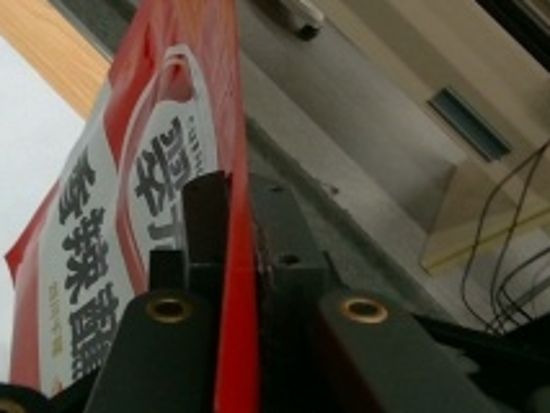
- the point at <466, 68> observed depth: 52.3 in
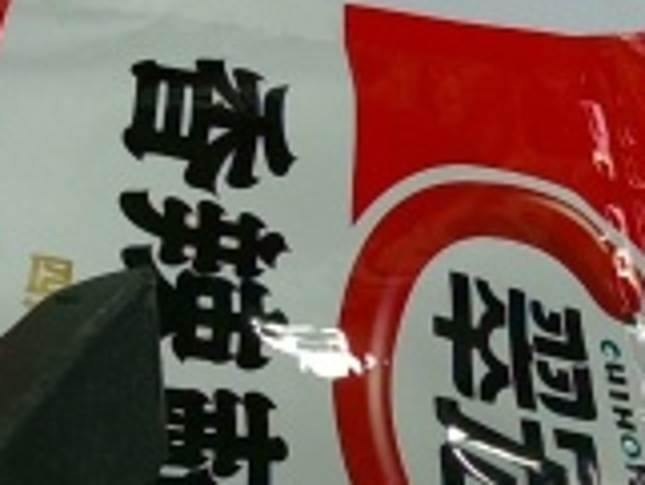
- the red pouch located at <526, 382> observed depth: 5.4 in
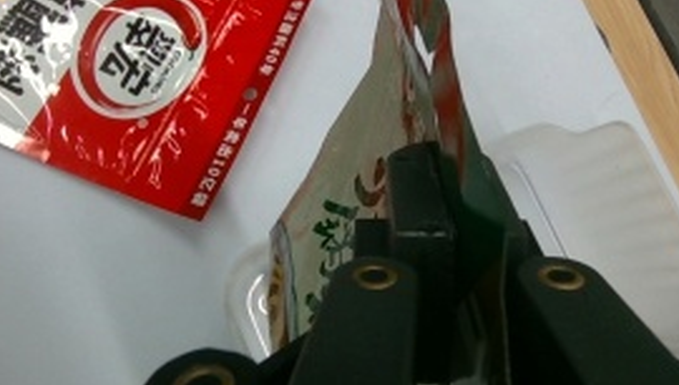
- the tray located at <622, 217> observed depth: 12.5 in
